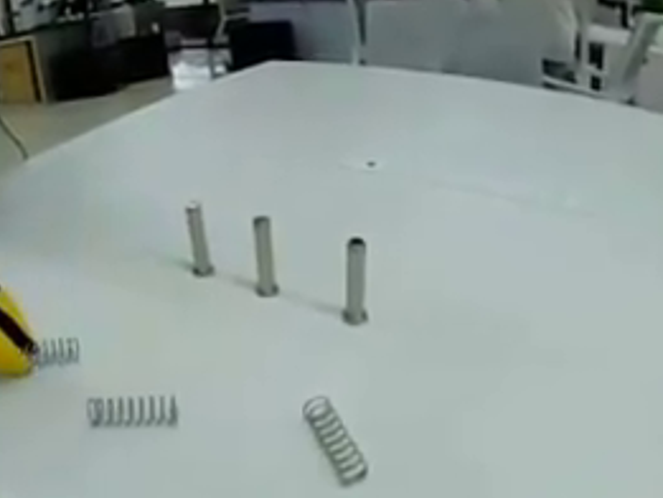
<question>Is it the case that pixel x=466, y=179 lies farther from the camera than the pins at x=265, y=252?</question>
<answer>yes</answer>
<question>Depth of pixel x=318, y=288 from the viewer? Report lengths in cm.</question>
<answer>approx. 39.4 centimeters</answer>
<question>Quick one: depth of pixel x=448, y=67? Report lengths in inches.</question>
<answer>approx. 50.2 inches</answer>
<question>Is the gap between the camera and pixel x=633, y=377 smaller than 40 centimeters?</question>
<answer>yes</answer>
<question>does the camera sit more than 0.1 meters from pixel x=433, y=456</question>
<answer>yes</answer>
